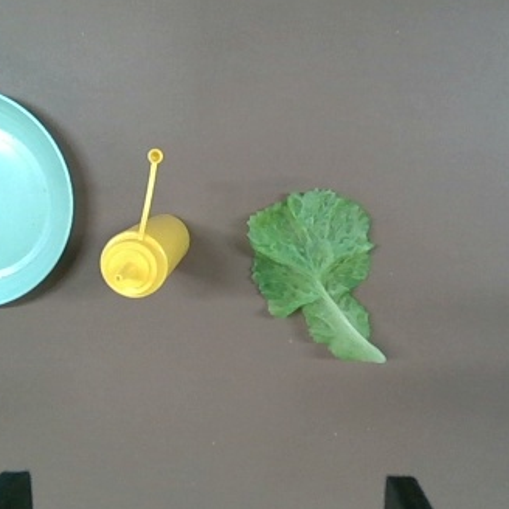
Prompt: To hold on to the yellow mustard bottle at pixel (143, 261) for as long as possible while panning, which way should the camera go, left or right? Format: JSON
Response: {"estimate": "left"}

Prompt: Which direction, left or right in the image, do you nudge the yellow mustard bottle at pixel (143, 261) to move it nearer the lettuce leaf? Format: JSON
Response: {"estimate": "right"}

